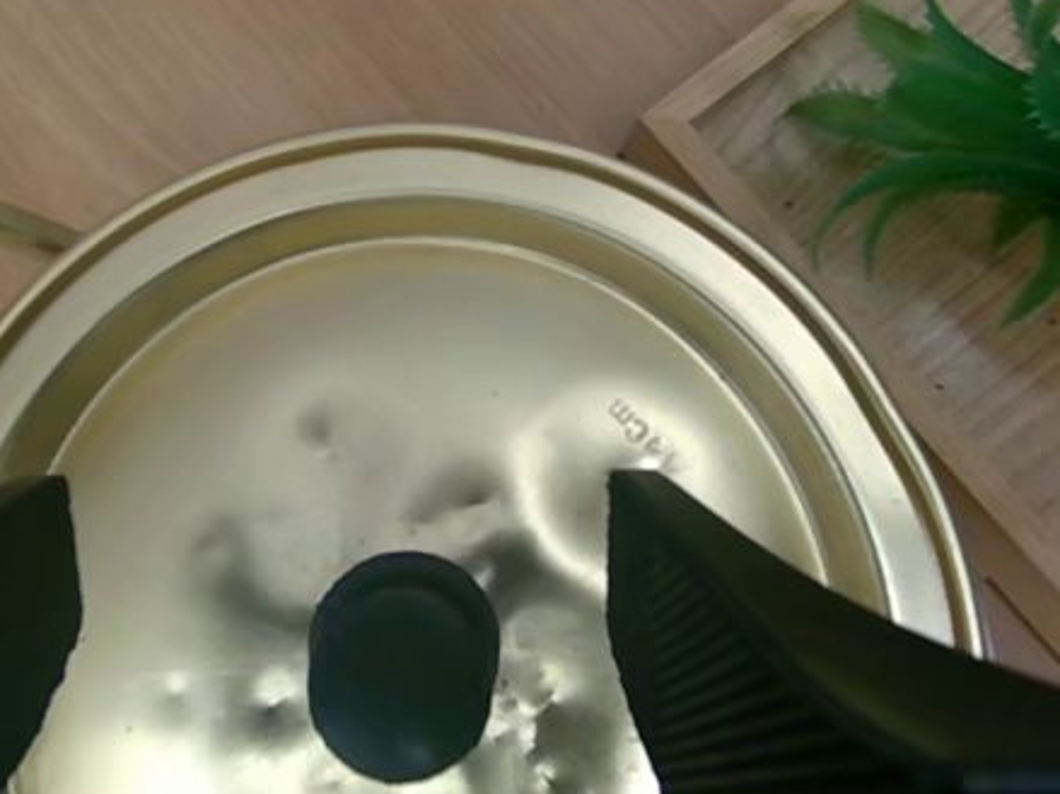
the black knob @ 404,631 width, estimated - 1.0 in
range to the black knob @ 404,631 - 4.6 in
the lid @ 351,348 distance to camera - 6.2 in
